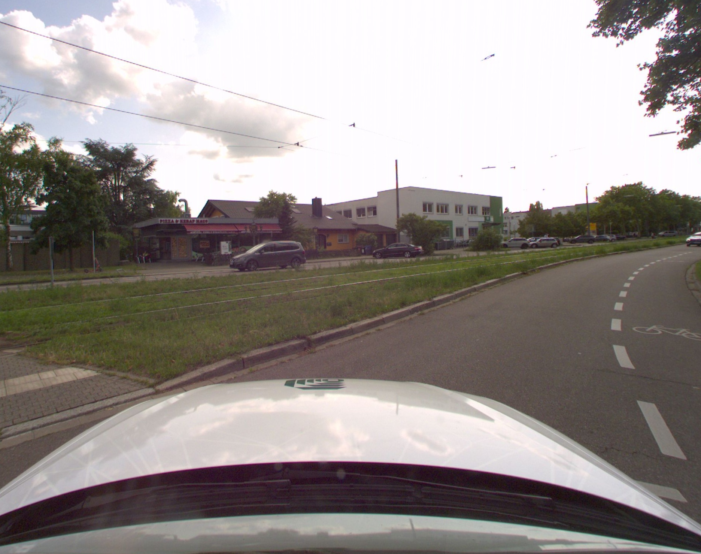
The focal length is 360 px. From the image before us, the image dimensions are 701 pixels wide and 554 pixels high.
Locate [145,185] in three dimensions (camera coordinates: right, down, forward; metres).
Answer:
(-32.31, -14.07, 52.61)

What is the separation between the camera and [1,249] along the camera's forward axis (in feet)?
85.4

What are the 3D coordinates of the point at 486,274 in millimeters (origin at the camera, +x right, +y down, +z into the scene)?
(4657, -158, 13409)

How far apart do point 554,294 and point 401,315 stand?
15.7 feet

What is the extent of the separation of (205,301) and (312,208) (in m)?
41.4

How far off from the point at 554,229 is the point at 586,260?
203 ft

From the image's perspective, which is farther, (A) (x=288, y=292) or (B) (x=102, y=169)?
(B) (x=102, y=169)

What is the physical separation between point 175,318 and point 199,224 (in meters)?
26.6

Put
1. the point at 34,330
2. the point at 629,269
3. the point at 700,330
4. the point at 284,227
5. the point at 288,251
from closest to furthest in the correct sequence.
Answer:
1. the point at 34,330
2. the point at 700,330
3. the point at 629,269
4. the point at 288,251
5. the point at 284,227

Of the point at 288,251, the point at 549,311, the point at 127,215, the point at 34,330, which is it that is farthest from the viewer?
the point at 127,215

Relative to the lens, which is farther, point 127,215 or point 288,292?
point 127,215

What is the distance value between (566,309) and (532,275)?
263 inches

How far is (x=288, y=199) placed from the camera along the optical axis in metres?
38.6

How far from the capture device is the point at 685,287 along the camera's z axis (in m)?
11.0

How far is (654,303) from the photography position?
8.72m

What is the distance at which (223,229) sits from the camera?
104 feet

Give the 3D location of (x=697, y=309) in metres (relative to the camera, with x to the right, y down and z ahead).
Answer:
(6.83, 0.59, 8.21)

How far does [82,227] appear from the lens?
77.0 ft

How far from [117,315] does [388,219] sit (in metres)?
51.7

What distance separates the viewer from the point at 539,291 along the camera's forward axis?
33.8ft

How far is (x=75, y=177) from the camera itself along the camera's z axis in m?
23.3

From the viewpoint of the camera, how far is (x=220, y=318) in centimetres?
686

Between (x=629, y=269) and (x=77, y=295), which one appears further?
(x=629, y=269)
